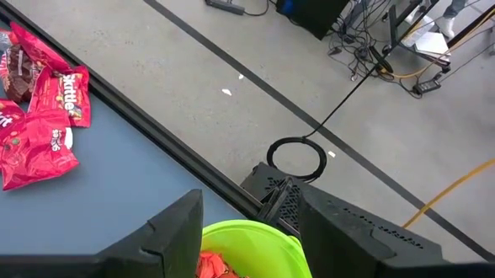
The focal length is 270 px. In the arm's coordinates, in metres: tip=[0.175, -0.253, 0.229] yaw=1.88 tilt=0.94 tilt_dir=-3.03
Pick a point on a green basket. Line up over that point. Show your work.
Green basket: at (251, 245)
Where the gripper would land: (183, 276)
Offset right in the picture: about 0.053 m
Offset up in the picture: about 0.020 m
Picture right, in the arm's axes = (cos(yaw), sin(yaw)) = (cos(1.88), sin(1.88)) = (-0.304, 0.953)
Picture up, in the arm's axes = (-sin(yaw), cos(yaw)) = (-0.953, -0.304)
Move = offset right * picture right + offset up * picture up = 0.053 * (-0.304, 0.953) + 0.020 * (-0.953, -0.304) = (-0.035, 0.044) m
Goal = tip + move = (0.175, -0.253) + (-0.035, 0.044) = (0.140, -0.209) m
Distance to move = sqrt((-0.035)^2 + 0.044^2) = 0.056 m
Lined up to begin with (within 0.02 m)? 0.056 >= 0.02, so no
